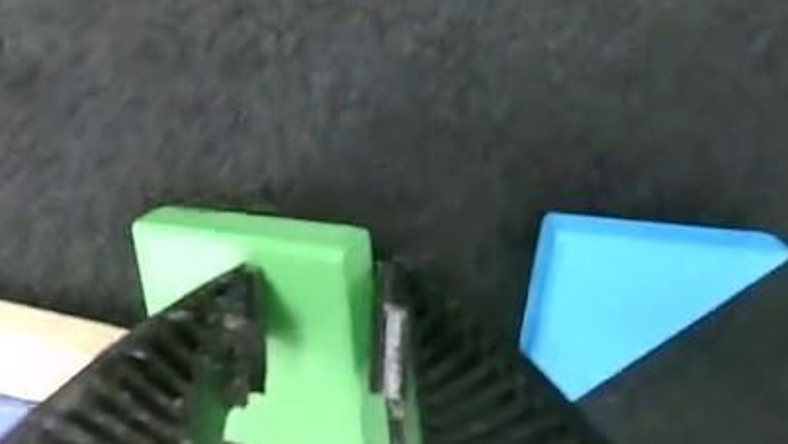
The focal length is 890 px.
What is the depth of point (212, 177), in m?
0.130
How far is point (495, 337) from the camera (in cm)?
11.1
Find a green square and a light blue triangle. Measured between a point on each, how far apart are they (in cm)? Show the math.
Green square: at (315, 415), depth ≈ 13.0 cm
Light blue triangle: at (620, 284), depth ≈ 12.8 cm
Difference in the image plane ≈ 4.8 cm
Depth difference = 13.0 - 12.8 = 0.2 cm
Distance = √(difference in the image plane² + depth difference²) = √(4.8² + 0.2²) = 4.8 cm
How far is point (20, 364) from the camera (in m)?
0.131
